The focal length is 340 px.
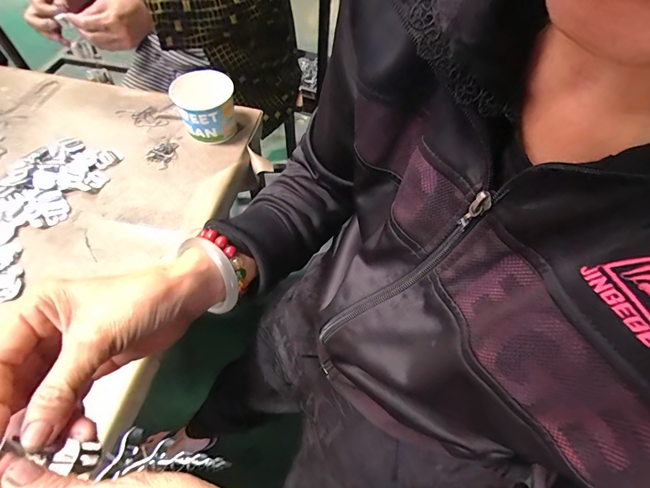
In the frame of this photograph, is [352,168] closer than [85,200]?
Yes

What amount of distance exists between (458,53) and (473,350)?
140 millimetres

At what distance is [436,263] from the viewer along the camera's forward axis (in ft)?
0.706

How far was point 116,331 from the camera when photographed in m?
0.189

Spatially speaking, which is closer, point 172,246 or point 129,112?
point 172,246

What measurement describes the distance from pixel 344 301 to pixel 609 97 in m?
0.185

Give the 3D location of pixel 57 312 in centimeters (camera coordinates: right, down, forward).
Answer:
(-15.0, 3.8, 19.1)

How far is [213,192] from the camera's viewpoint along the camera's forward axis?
0.504 m

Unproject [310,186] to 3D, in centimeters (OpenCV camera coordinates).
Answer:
(-1.5, -5.7, 33.9)

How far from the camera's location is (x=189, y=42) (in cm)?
63.3

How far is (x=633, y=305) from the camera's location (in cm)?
12.5

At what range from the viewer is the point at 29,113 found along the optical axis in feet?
1.888

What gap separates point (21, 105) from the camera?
57.8cm

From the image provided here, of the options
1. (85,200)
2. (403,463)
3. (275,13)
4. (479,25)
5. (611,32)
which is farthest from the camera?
(275,13)

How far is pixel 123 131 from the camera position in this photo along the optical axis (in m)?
0.552

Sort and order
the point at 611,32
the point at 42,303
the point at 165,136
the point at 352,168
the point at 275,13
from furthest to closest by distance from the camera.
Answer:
the point at 275,13
the point at 165,136
the point at 352,168
the point at 42,303
the point at 611,32

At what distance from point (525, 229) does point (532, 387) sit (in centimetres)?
7.3

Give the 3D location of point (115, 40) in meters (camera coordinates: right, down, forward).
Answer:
(-0.339, -0.329, 0.549)

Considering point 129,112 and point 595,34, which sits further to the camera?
point 129,112

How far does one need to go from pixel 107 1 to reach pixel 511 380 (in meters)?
0.721

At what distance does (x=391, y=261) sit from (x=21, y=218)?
50.0cm

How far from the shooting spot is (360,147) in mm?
250

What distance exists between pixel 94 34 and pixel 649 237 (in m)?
0.691
